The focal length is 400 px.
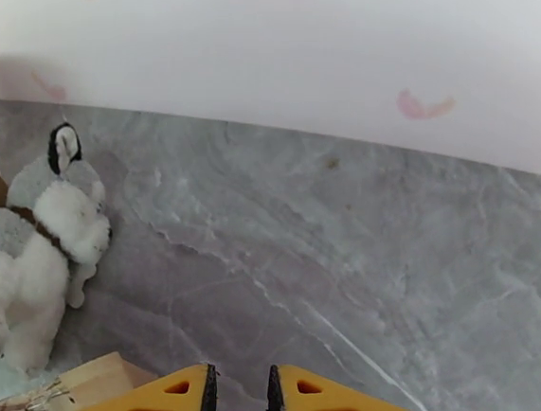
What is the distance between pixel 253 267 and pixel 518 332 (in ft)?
0.973

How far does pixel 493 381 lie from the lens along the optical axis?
0.318 meters

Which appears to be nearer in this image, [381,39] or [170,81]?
[381,39]

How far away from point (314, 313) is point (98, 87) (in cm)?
38.1

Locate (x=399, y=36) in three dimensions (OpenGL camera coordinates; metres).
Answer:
(0.125, 0.158, -0.340)

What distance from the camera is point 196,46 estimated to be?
1.288 feet

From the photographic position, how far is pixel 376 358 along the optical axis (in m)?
0.339

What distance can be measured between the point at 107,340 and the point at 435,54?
422 mm

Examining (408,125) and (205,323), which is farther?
(408,125)

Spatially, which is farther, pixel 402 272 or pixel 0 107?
pixel 0 107

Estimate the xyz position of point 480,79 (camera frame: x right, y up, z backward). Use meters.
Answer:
(0.222, 0.126, -0.355)

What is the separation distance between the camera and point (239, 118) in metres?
0.476

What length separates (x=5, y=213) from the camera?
299 mm

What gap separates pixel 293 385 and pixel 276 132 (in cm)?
41.5

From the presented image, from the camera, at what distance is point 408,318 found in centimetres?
35.8

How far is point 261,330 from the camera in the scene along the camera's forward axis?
1.164ft

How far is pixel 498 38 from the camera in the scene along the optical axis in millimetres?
310
